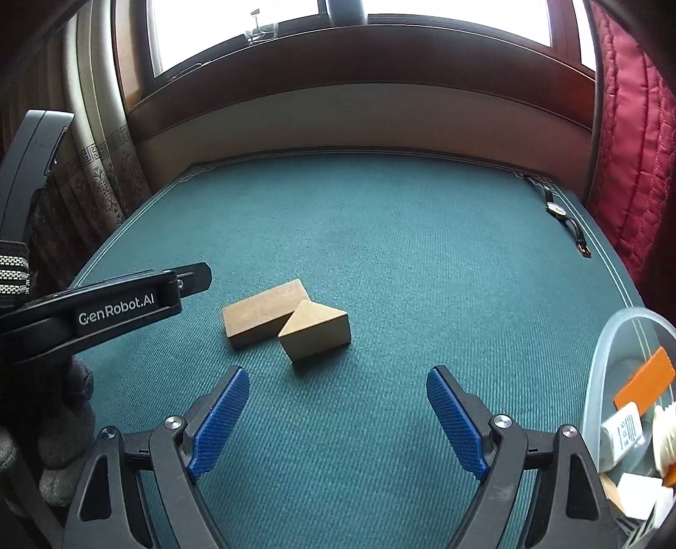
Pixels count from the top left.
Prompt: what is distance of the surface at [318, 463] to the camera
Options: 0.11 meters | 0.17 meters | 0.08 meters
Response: 0.11 meters

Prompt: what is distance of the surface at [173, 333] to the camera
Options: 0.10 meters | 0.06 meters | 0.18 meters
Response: 0.18 meters

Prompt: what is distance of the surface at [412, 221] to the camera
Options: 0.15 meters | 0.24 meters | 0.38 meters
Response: 0.24 meters

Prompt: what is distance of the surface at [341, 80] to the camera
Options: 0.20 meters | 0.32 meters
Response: 0.32 meters

